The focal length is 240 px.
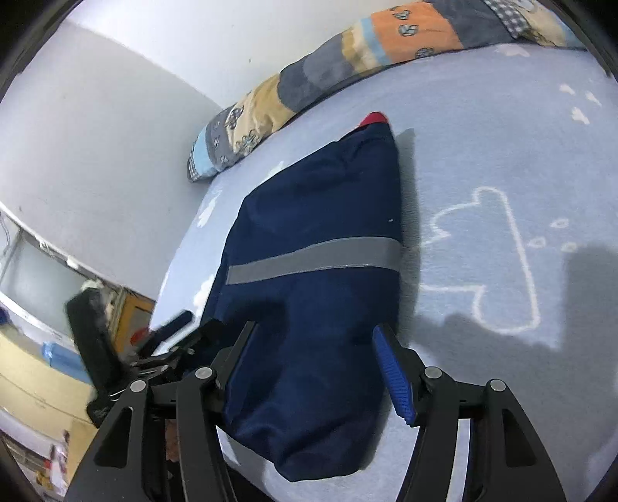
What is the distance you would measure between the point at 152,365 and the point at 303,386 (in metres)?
0.146

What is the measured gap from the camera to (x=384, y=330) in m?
0.109

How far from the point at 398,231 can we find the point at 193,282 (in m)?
0.501

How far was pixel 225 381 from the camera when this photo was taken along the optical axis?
0.072 meters

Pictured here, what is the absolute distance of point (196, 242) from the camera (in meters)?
0.646

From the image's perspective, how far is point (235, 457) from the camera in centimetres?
20.6

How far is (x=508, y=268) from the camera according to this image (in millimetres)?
124

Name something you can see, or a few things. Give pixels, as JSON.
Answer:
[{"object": "garment", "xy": [317, 216]}]

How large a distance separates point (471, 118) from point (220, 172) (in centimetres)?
89.5

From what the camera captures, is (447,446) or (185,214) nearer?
(447,446)

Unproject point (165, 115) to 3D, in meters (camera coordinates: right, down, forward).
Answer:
(-0.684, -0.697, 0.775)

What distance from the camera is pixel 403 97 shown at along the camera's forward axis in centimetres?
28.9

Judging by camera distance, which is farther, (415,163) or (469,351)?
(415,163)

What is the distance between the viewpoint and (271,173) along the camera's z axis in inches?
18.66

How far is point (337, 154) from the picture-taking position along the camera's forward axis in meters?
0.240

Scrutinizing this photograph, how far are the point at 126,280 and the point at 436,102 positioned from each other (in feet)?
3.240

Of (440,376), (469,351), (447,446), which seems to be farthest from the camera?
(469,351)

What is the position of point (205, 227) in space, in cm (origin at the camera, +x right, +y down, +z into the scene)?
(-32.1, -11.5, 65.0)
